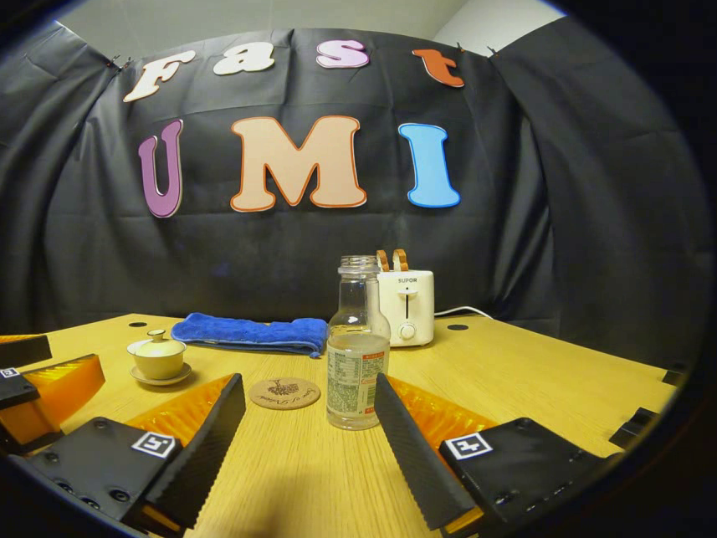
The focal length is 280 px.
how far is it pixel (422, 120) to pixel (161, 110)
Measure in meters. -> Around 0.976 m.
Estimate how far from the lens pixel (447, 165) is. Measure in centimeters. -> Around 80.0 cm.
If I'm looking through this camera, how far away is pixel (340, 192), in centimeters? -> Around 75.2 cm.
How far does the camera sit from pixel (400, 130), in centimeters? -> Around 77.3 cm.
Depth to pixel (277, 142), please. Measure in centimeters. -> Around 70.7 cm.
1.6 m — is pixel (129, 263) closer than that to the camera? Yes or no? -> Yes.
